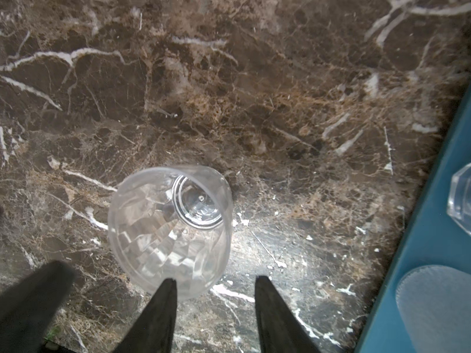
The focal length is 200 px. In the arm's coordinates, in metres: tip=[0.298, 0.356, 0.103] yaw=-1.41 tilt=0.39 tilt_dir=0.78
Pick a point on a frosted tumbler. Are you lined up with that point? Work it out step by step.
Frosted tumbler: pixel (182, 207)
Where the gripper would land: (239, 219)
Offset right in the picture ≈ -0.054 m
Offset up in the picture ≈ 0.008 m
Picture right, in the arm's axes = (cos(yaw), sin(yaw)) = (cos(-1.41), sin(-1.41)) = (0.160, -0.987)
Picture up, in the arm's axes = (-sin(yaw), cos(yaw)) = (0.987, 0.160)
Move = offset right × picture right + offset up × picture up = -0.054 × (0.160, -0.987) + 0.008 × (0.987, 0.160) = (-0.001, 0.055) m
Target = tip + move = (0.298, 0.356) + (-0.001, 0.055) = (0.297, 0.411) m
Length of the move = √((-0.001)² + 0.055²) = 0.055 m
Lined up (within 0.02 m)? 0.055 ≥ 0.02, so no
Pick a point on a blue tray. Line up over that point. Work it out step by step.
Blue tray: pixel (435, 241)
Where the gripper would land: (239, 219)
Offset right in the picture ≈ 0.145 m
Offset up in the picture ≈ -0.002 m
Picture right, in the arm's axes = (cos(yaw), sin(yaw)) = (cos(-1.41), sin(-1.41)) = (0.160, -0.987)
Picture up, in the arm's axes = (-sin(yaw), cos(yaw)) = (0.987, 0.160)
Move = offset right × picture right + offset up × picture up = 0.145 × (0.160, -0.987) + (-0.002) × (0.987, 0.160) = (0.021, -0.143) m
Target = tip + move = (0.298, 0.356) + (0.021, -0.143) = (0.319, 0.213) m
Length of the move = √(0.021² + (-0.143)²) = 0.145 m
Lined up already (within 0.02 m)? 0.145 ≥ 0.02, so no
